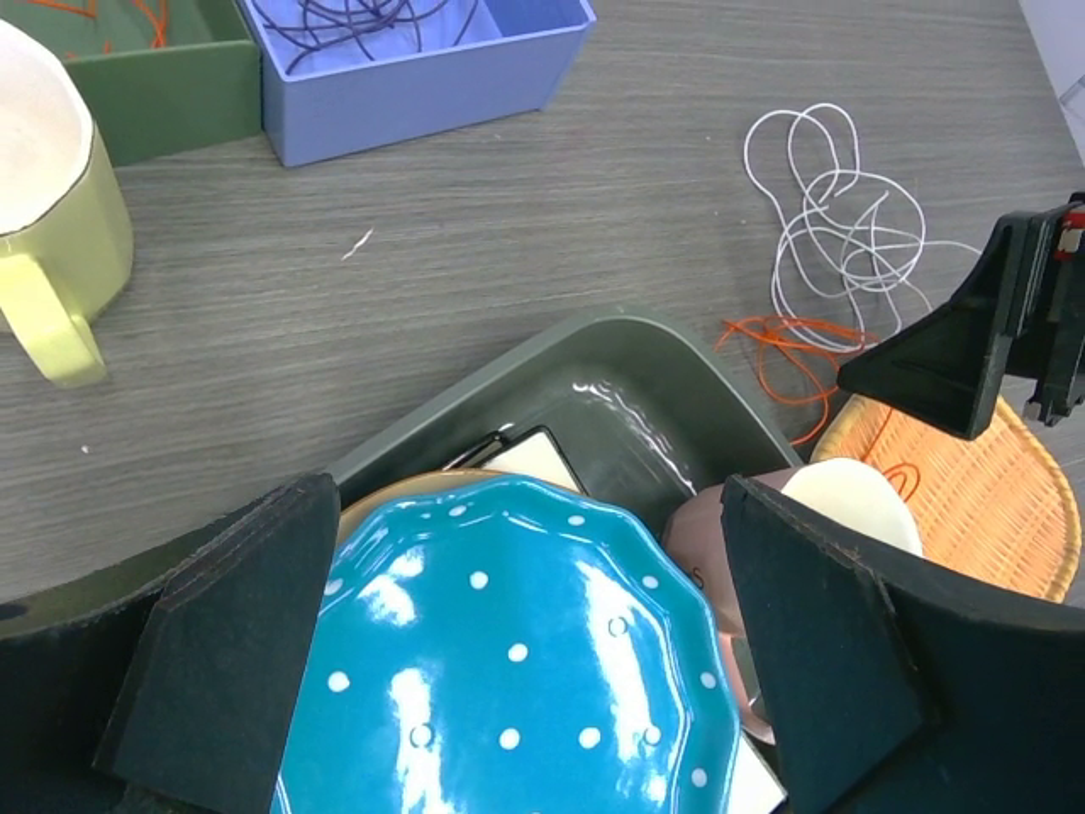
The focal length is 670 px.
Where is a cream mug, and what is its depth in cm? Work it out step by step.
Location: (65, 228)
Endpoints: (66, 73), (66, 385)
Span in the image = 385 - 73 = 312 px
Real span ≈ 10.0 cm
Depth = focal length * real span / span in the image = 670 * 10.0 / 312 = 21.5 cm
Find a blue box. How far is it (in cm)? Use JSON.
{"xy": [484, 60], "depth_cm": 33.3}
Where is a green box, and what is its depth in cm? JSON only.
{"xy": [178, 97], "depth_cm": 29.4}
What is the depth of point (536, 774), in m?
0.26
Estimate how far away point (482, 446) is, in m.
0.33
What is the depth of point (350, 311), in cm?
34.0
